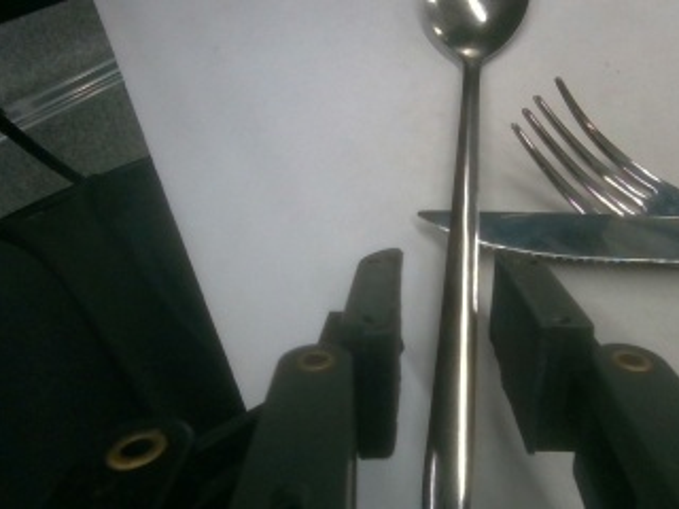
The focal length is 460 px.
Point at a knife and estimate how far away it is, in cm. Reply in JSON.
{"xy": [571, 238], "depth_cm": 11.9}
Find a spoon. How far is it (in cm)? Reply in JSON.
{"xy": [474, 26], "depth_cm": 15.4}
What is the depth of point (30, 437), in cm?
14.6
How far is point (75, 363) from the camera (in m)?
0.163
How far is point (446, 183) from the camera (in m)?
0.136
